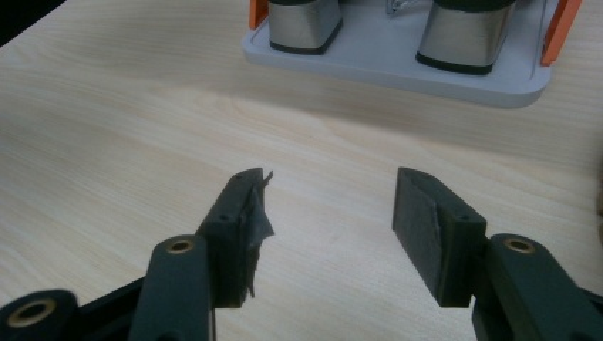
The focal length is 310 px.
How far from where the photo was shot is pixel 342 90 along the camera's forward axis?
0.782 feet

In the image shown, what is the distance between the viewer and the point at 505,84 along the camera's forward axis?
197mm

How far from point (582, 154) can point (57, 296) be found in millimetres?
236

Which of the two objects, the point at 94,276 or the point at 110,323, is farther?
the point at 94,276

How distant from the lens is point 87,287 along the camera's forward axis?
0.621 ft

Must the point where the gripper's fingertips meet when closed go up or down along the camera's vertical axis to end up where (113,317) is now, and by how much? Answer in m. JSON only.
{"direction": "down", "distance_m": 0.022}

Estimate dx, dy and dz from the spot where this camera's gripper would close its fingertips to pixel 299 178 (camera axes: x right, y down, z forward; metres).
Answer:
(-0.010, -0.004, 0.091)

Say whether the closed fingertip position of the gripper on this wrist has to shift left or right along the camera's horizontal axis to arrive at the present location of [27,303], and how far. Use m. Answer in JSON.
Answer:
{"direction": "left", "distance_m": 0.057}

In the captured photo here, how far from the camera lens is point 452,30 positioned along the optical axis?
0.632 feet

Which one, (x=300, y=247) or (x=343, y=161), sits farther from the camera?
(x=343, y=161)

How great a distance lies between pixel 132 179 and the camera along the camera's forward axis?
230mm

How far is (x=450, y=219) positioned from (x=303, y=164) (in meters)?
0.14

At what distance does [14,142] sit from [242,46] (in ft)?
0.75

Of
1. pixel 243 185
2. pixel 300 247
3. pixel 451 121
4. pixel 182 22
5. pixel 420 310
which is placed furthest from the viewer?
pixel 182 22

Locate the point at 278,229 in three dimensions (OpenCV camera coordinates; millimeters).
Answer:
(-13, 35, 186)

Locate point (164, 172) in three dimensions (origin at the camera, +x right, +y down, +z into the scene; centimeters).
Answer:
(-10.1, 0.1, 22.8)

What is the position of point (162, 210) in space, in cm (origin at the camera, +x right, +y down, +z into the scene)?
(-9.4, 2.7, 21.0)

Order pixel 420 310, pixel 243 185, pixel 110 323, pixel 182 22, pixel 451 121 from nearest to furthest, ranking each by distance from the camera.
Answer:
pixel 110 323
pixel 243 185
pixel 420 310
pixel 451 121
pixel 182 22

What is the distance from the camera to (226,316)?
164mm

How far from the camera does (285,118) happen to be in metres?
0.23

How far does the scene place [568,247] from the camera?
148mm

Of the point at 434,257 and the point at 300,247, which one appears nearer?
the point at 434,257

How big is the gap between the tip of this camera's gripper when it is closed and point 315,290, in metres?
0.07

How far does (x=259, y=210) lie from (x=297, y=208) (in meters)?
0.10

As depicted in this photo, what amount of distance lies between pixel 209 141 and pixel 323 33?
0.12m

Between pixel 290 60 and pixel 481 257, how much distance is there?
22.1cm

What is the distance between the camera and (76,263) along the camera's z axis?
0.20 m
